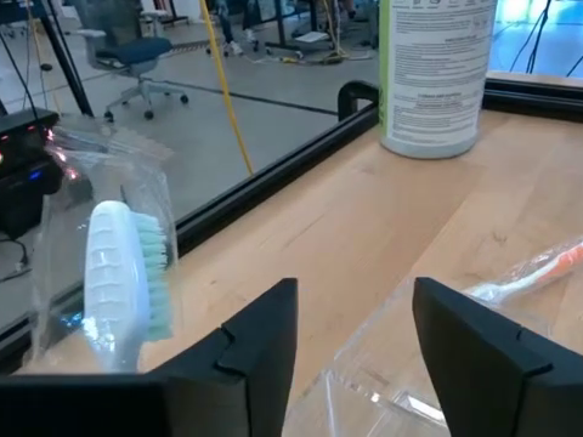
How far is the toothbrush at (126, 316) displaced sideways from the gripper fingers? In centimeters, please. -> Left 5.1cm
